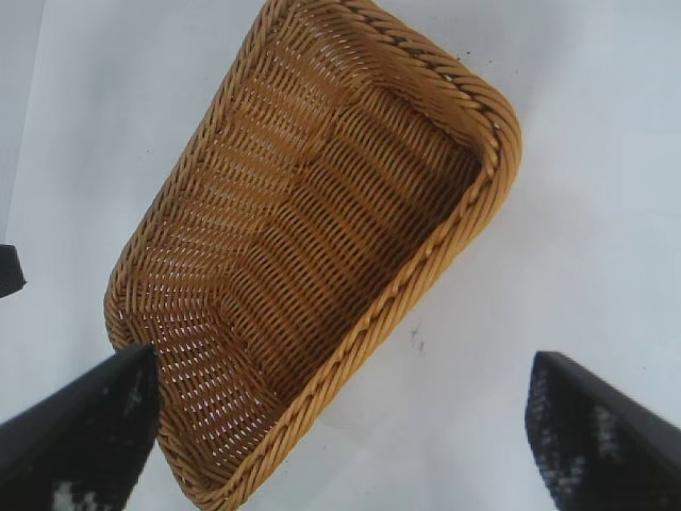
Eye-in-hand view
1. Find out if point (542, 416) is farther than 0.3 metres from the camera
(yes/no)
No
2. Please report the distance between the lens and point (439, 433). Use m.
0.319 metres
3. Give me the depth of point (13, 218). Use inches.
24.2 inches
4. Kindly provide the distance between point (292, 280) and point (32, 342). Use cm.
33.8 centimetres
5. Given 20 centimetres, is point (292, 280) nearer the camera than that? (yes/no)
No
